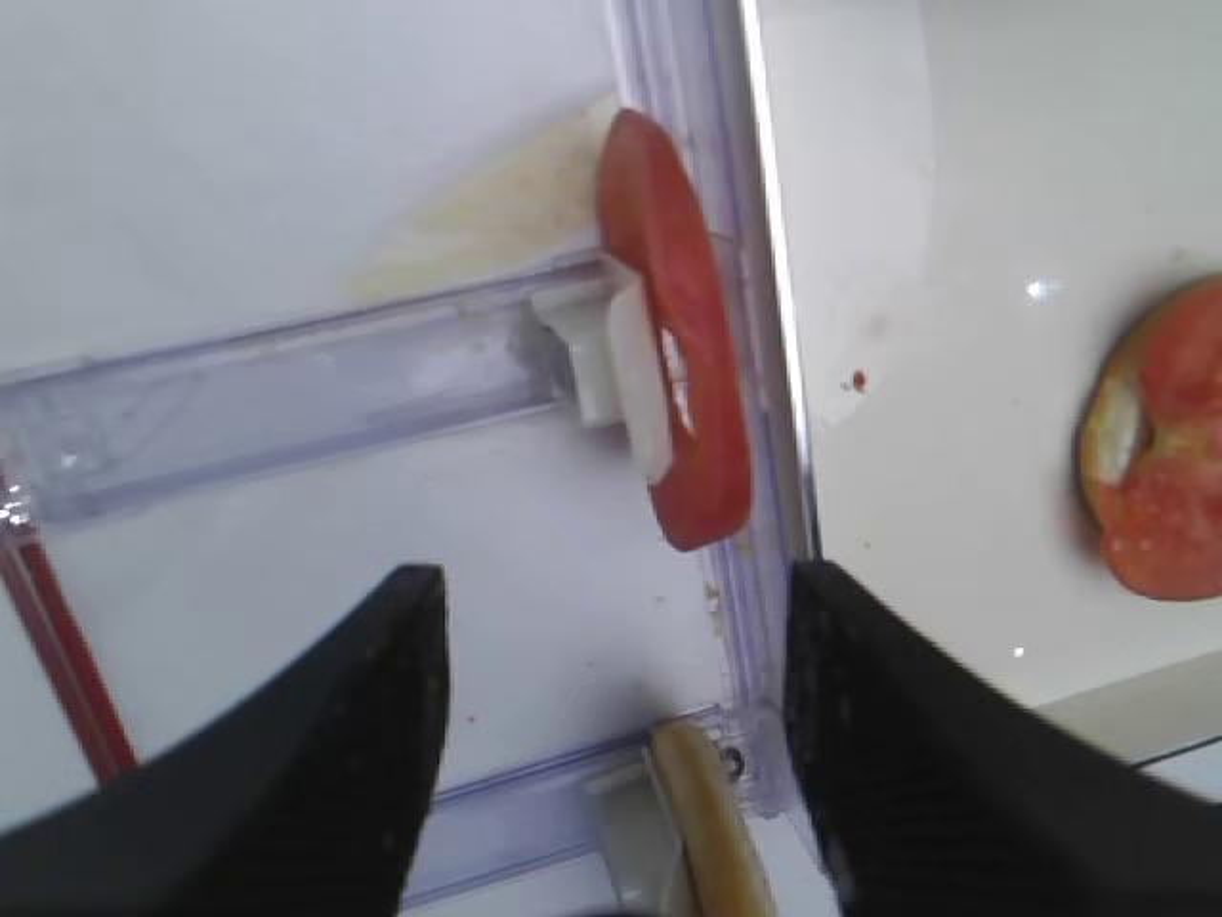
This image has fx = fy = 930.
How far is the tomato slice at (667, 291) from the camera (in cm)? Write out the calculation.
Physical size ≈ 8.9 cm
Endpoints: (634, 111), (714, 539)
Apparent size = sqrt((714 - 634)^2 + (539 - 111)^2) = 435 px
Distance from the camera = focal length * physical size / apparent size = 930 * 8.9 / 435 = 19.0 cm
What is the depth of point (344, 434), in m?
0.226
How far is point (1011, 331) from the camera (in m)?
0.253
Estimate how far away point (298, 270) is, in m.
0.212
